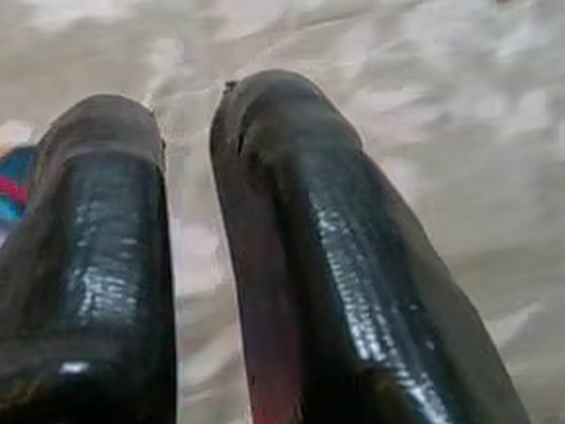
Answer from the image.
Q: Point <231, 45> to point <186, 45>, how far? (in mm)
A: 21 millimeters
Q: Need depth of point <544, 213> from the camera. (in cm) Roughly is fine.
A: 35 centimeters
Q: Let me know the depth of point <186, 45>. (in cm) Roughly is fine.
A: 38 centimeters
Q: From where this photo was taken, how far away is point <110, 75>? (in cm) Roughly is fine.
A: 37 centimeters
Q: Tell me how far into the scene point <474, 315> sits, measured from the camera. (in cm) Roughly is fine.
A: 8 centimeters
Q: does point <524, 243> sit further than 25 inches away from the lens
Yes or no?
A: no
